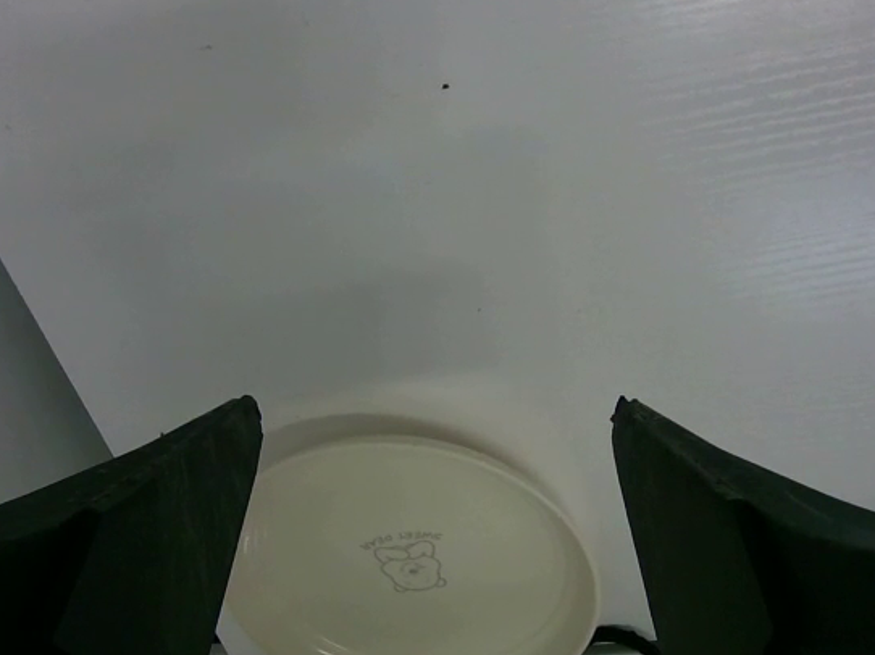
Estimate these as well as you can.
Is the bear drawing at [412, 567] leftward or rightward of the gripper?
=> left
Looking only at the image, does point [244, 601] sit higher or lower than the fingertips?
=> lower
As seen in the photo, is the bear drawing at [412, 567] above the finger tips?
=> no
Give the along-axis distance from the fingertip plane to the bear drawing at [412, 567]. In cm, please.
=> 4.2
